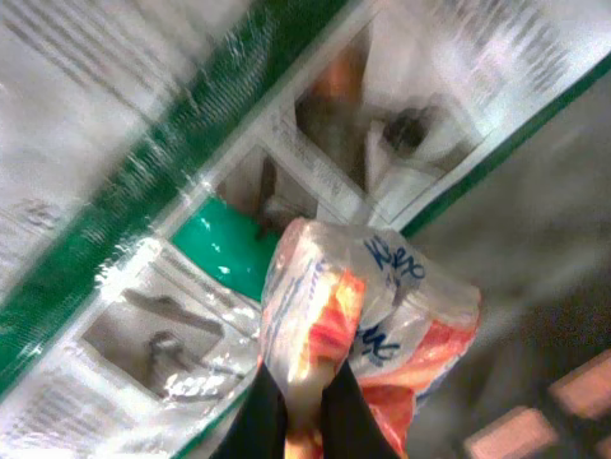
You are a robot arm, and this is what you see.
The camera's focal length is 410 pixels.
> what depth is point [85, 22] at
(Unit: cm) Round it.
10 cm.
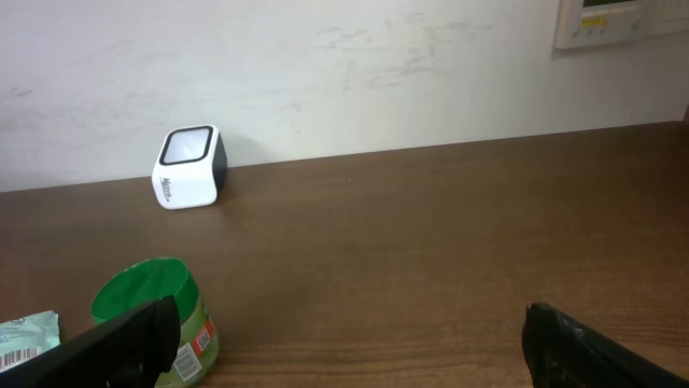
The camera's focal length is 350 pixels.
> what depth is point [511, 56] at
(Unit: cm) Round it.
55 cm.
